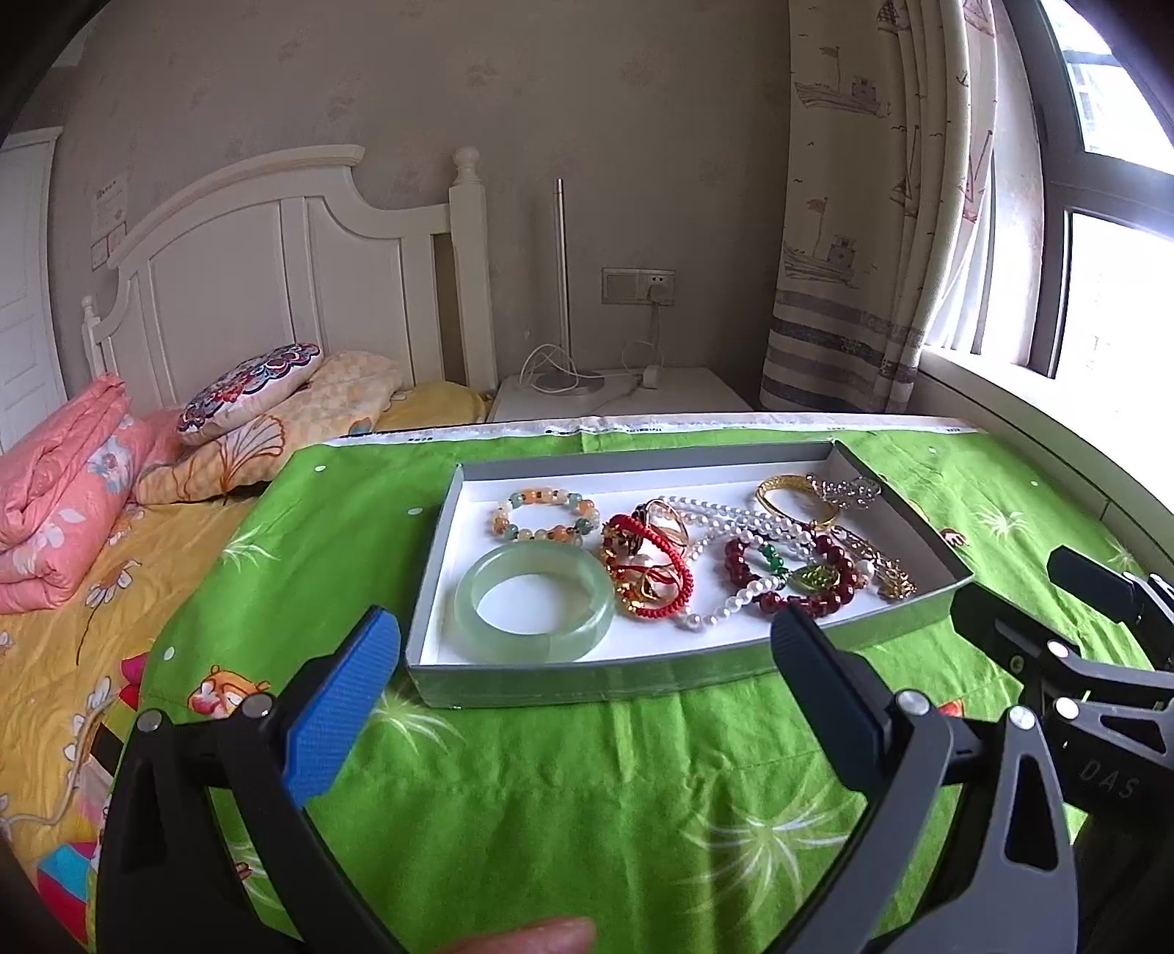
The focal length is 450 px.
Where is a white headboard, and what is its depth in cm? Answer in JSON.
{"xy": [271, 253], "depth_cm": 81.6}
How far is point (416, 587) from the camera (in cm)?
23.8
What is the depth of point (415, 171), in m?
0.805
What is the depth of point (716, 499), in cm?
30.7
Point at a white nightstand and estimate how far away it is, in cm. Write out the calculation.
Location: (687, 389)
Opposite edges: (496, 398), (729, 388)
Size in the image = sqrt((729 - 496)^2 + (398 - 388)^2) = 233 px
True size: about 50.9 cm
Distance from the camera = focal length * true size / size in the image = 450 * 50.9 / 233 = 98.3 cm
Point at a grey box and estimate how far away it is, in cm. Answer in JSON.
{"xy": [890, 521], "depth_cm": 25.7}
